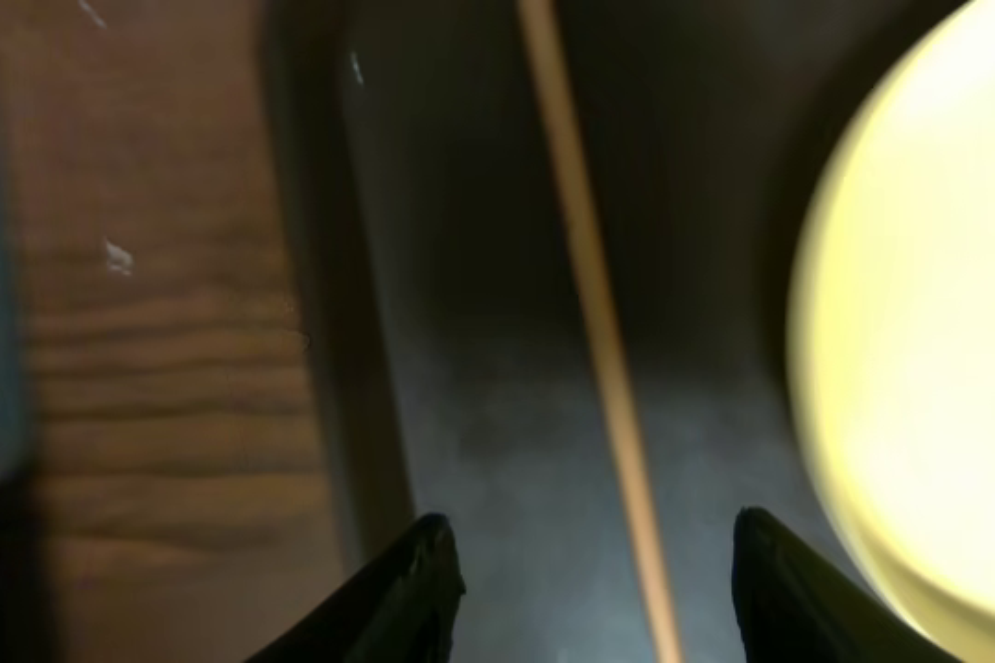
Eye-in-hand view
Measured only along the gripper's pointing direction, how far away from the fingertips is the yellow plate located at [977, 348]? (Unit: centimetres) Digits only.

6.9

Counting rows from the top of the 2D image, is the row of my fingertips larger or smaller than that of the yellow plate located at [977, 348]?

larger

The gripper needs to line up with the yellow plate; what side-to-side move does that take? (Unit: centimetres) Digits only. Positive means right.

10.5

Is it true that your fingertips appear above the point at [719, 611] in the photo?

yes

